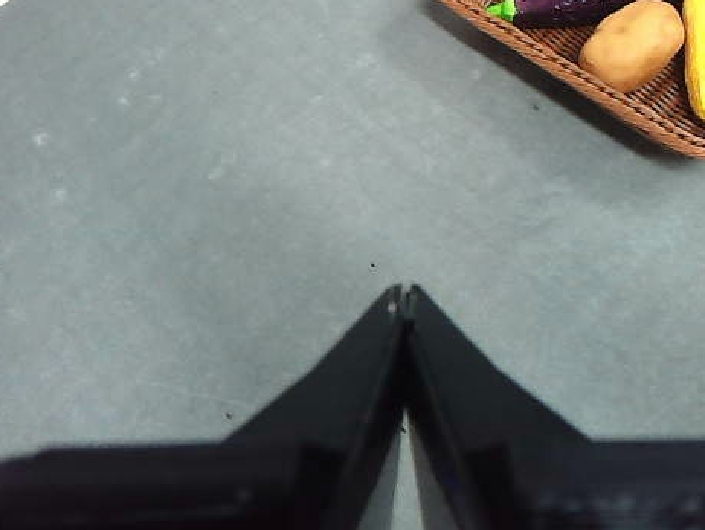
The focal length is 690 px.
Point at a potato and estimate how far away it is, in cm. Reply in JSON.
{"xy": [634, 43], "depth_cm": 51.6}
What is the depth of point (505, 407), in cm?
8.5
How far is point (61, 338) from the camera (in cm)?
54.1
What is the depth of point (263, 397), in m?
0.493
